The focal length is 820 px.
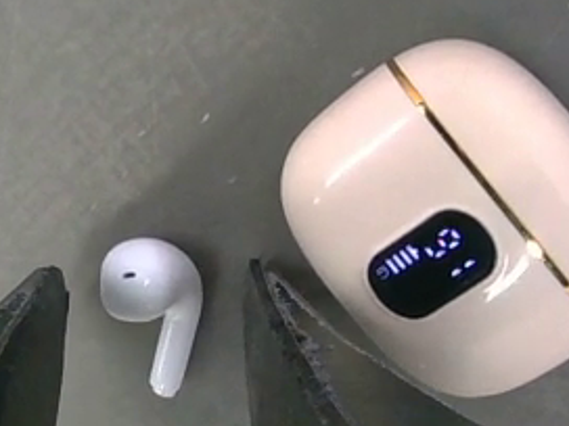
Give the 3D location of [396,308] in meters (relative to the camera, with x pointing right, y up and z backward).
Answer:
(0.016, -0.014, -0.128)

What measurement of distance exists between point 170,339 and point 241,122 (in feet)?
0.139

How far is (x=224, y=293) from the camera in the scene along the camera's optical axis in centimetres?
15.5

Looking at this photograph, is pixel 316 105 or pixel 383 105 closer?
pixel 383 105

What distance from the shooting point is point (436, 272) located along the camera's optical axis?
12.5 cm

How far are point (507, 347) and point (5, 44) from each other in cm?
10.1

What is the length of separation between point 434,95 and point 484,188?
0.050ft

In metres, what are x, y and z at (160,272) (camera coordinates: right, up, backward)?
(-0.022, -0.010, -0.144)

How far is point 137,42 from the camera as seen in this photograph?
144 mm

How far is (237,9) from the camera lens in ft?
0.464

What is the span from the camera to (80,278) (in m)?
0.157

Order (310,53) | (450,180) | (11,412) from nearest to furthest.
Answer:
1. (11,412)
2. (450,180)
3. (310,53)

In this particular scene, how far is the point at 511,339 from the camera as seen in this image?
0.421 feet

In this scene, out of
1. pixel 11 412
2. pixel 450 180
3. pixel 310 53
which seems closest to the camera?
pixel 11 412

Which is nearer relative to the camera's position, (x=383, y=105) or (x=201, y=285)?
(x=383, y=105)

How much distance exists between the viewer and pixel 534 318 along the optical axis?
0.127 m

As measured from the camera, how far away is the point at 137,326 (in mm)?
158

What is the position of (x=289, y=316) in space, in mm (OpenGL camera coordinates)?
(0, -15, -118)

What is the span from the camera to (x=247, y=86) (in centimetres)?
14.5

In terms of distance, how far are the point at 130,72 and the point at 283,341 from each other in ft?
0.208

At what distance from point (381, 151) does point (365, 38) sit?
27mm

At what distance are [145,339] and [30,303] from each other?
45mm

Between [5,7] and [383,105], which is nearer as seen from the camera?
[383,105]
